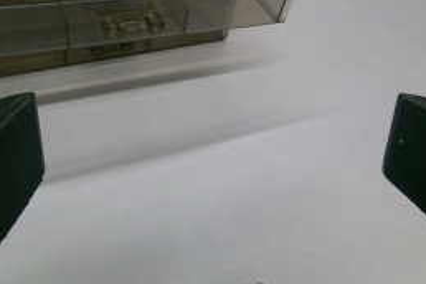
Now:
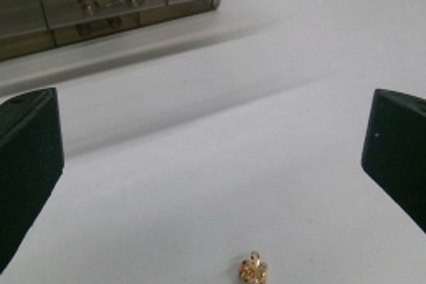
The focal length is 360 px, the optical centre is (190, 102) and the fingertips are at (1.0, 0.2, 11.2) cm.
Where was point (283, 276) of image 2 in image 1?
out of view
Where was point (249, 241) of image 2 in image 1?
[253, 271]
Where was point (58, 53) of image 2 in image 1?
[69, 71]
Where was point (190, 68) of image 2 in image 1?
[197, 95]
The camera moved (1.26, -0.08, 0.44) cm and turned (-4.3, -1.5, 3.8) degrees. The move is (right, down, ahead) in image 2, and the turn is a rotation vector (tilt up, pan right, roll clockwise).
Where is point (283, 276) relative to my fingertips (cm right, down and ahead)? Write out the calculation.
Same point in image 1: out of view, so can't triangulate
Estimated depth ≈ 18.4 cm
Right of the camera = (x - centre x) * depth / focal length = (283 - 190) * 18.4 / 360 = 4.8 cm
Down from the camera = (y - centre y) * depth / focal length = (276 - 102) * 18.4 / 360 = 8.9 cm
Offset = (right, down, depth) - fingertips = (4.8, 8.9, 18.4) - (1.0, 0.2, 11.2) = (3.8, 8.7, 7.2) cm
Would closing now pinch that exact spot? no
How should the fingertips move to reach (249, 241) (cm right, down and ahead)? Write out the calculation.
Same point in image 1: (253, 271)
Lens distortion: small
Corrected for the turn = (253, 271) rotated by (4.3, 1.5, -3.8) degrees = (271, 235)
Parallax in x = 271 - 249 = 22 px
Pixels from centre = 271 - 190 = 81 px
Depth = (focal length * move right - pixels from centre * move ahead) / parallax = (360 * 1.26 - 81 * 0.44) / 22 = (453.6 - 35.64) / 22 = 417.96 / 22 = 19.0 cm
Right of the camera = (x - centre x) * depth / focal length = (249 - 190) * 19.0 / 360 = 3.1 cm
Down from the camera = (y - centre y) * depth / focal length = (241 - 102) * 19.0 / 360 = 7.3 cm
Offset = (right, down, depth) - fingertips = (3.1, 7.3, 19.0) - (1.0, 0.2, 11.2) = (2.1, 7.1, 7.8) cm
Would closing now pinch that exact spot? no
